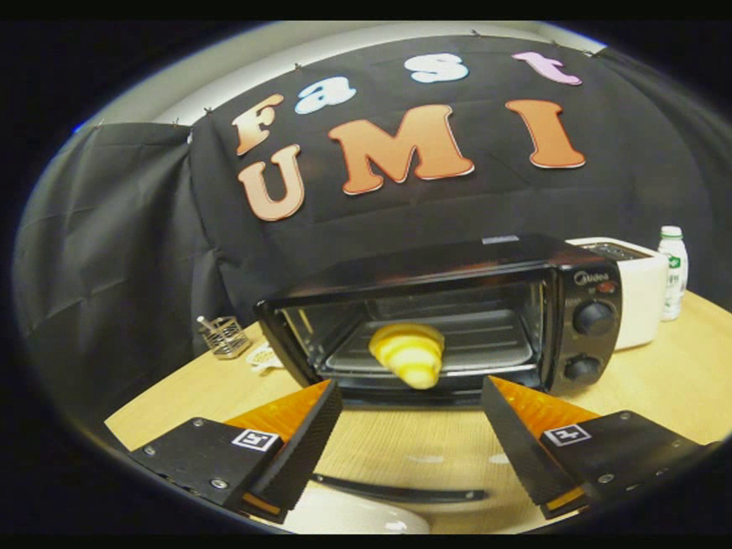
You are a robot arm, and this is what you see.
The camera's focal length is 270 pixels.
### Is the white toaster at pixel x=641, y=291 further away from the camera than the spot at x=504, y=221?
nope

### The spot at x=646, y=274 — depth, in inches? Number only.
7.6

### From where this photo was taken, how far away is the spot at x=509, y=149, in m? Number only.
0.569

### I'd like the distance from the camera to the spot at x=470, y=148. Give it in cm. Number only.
60.9

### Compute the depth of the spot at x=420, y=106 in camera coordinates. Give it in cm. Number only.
60.5

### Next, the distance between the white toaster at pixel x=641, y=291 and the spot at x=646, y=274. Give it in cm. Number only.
2.7

